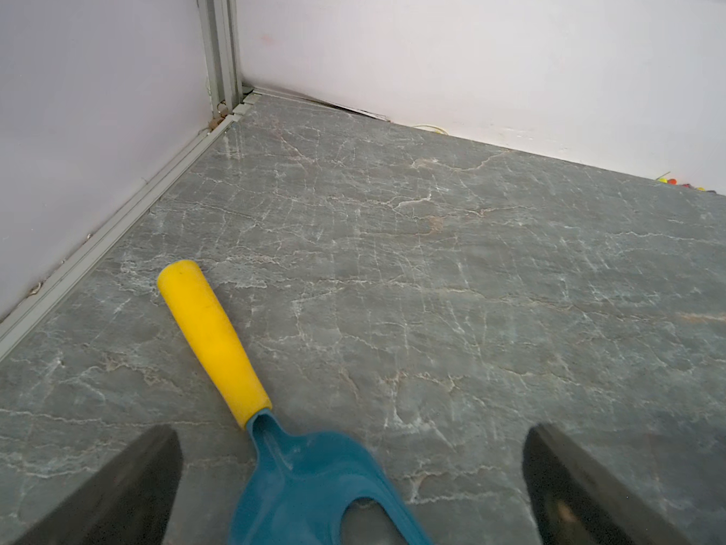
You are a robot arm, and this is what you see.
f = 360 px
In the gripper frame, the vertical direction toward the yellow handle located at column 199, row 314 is down.
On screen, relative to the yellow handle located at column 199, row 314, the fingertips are lower.
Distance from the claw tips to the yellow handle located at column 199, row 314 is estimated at 133 millimetres.
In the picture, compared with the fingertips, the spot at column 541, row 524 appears lower.
